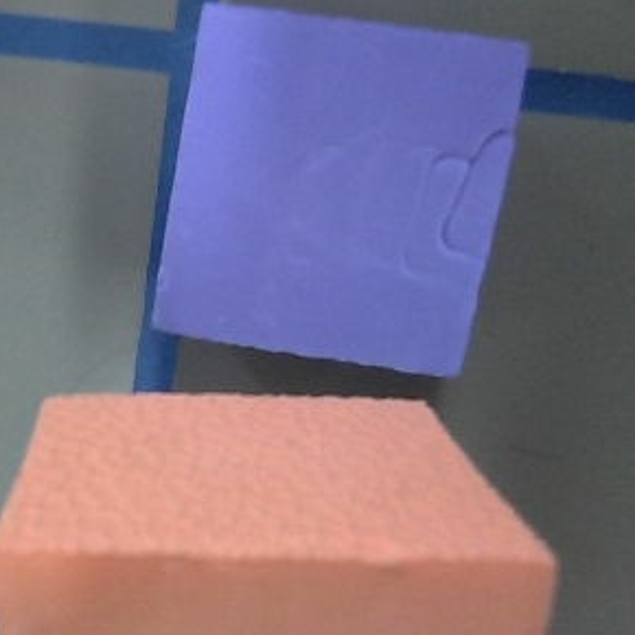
In this wrist-camera image, is the orange block at x=272, y=607 farther from the camera than the purple block at x=347, y=147 or closer to it? -> Closer
Hey, quick question: would the purple block at x=347, y=147 be narrow enough for the gripper if the fingers open to 0.1 meters? -> Yes
What vertical direction in the picture is the orange block at x=272, y=607 from the purple block at x=347, y=147, up or down? -> Down
